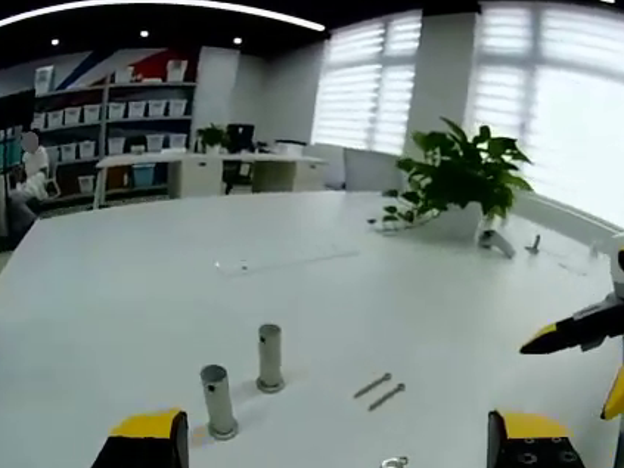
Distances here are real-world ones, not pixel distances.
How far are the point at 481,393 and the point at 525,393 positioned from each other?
0.065 m

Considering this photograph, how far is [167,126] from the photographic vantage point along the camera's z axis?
4.451 meters

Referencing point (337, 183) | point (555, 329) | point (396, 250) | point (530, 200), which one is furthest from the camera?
point (337, 183)

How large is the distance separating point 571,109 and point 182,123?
5.049 meters

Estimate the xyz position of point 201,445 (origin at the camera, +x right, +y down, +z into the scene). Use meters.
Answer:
(-0.091, 0.160, 0.192)

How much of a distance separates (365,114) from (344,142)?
1.554 feet

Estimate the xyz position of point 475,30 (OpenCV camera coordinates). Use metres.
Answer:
(1.435, -1.963, 2.150)

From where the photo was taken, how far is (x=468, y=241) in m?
0.866

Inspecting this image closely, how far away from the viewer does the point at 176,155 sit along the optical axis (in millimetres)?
2746

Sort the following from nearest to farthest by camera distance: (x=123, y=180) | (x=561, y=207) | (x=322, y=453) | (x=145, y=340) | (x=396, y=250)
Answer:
(x=322, y=453) → (x=145, y=340) → (x=396, y=250) → (x=561, y=207) → (x=123, y=180)

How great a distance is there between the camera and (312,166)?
339.0cm

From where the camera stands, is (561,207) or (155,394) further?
(561,207)

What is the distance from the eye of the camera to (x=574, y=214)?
1701mm

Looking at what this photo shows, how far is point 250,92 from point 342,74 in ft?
7.037

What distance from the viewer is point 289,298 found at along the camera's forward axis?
434 mm

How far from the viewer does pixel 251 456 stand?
7.43 inches

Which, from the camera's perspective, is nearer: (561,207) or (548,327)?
(548,327)

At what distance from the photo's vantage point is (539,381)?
281 mm

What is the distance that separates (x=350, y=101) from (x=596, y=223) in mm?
3083

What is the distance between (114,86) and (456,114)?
4.666 meters

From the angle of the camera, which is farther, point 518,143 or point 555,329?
point 518,143

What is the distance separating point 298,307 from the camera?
412mm

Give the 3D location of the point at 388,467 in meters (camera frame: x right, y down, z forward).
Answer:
(0.041, 0.128, 0.134)
